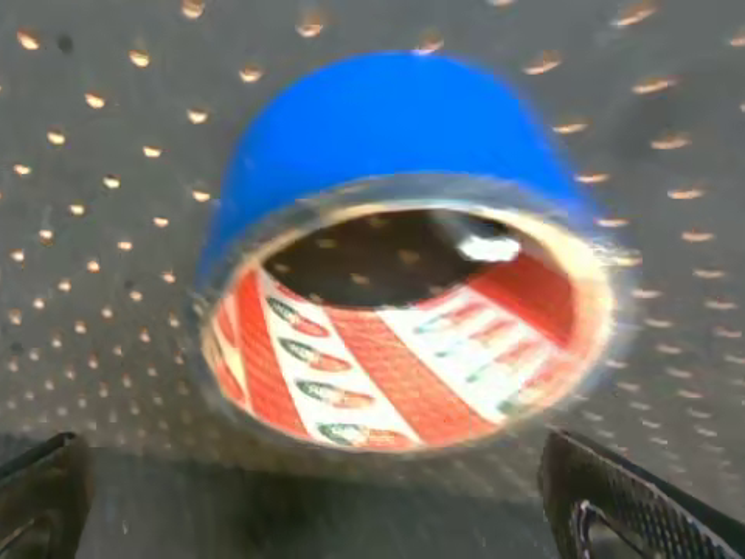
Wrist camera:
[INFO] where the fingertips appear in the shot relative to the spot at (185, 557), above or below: Above
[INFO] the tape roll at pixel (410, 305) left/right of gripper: Right
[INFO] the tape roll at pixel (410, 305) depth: 0.163m
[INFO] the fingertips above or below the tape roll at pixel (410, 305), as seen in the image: Below
